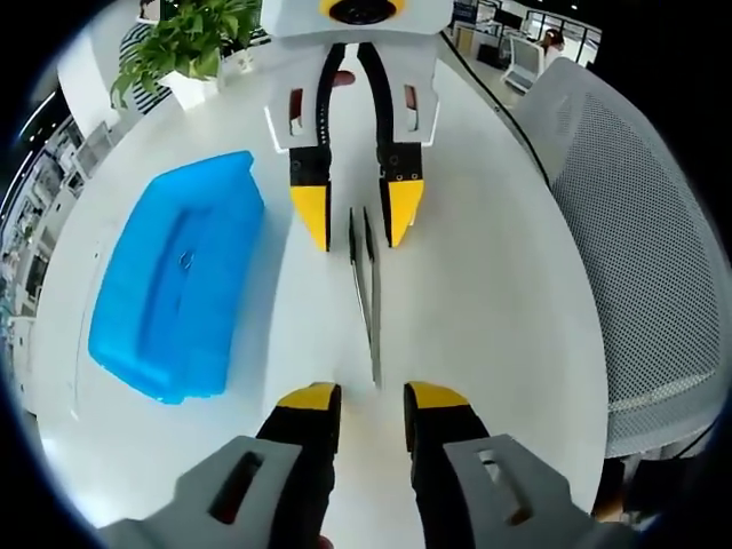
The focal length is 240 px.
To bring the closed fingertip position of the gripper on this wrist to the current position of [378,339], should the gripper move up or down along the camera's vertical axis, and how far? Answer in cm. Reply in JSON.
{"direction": "up", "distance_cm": 2.2}

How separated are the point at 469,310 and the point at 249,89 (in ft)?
1.828

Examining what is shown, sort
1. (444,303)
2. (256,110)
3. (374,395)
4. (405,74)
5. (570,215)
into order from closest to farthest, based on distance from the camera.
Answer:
1. (405,74)
2. (374,395)
3. (444,303)
4. (570,215)
5. (256,110)

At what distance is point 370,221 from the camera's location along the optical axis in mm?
172

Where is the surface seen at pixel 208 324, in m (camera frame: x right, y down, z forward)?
(-0.088, 0.027, 0.108)

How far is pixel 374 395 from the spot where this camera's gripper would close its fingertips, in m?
0.009

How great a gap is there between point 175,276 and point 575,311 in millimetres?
323

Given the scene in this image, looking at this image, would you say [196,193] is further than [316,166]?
Yes

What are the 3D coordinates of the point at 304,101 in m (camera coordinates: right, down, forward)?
(-0.033, -0.088, 0.095)

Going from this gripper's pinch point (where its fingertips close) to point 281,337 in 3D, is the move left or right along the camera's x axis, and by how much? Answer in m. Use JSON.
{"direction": "left", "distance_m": 0.057}

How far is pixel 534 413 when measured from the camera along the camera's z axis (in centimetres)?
10.9

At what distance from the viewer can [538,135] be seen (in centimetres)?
22.2

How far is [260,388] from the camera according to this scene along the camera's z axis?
0.396 feet

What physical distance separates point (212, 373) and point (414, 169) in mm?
160

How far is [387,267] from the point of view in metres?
0.155

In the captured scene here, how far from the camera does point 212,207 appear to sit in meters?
0.179

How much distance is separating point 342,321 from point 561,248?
191 mm

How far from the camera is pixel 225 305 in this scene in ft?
0.417

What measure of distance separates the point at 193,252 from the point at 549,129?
413mm

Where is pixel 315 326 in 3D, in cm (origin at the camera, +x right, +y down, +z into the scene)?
(-3.3, 3.0, 13.8)

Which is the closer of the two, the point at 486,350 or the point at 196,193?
the point at 486,350

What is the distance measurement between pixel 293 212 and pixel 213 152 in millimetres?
187

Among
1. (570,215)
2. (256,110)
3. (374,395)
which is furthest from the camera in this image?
(256,110)

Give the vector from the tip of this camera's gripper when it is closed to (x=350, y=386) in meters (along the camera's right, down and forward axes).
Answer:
(-0.015, 0.002, 0.007)

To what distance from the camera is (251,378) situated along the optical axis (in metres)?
0.123

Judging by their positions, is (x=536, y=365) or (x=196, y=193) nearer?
(x=536, y=365)

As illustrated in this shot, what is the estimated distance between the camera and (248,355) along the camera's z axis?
0.424 ft
